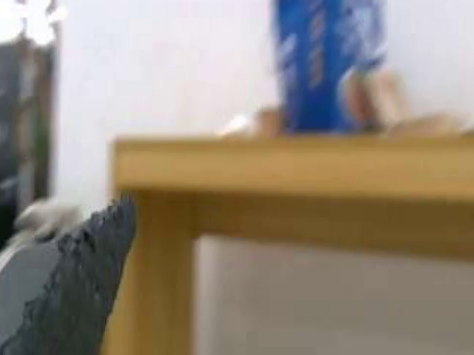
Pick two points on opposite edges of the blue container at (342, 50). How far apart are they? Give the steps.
True size ≈ 29.2 cm
Endpoints: (277, 50), (384, 50)
Apparent size = 384 - 277 = 107 px
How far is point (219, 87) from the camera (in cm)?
178.0
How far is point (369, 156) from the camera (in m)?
1.093
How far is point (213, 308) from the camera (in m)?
1.818
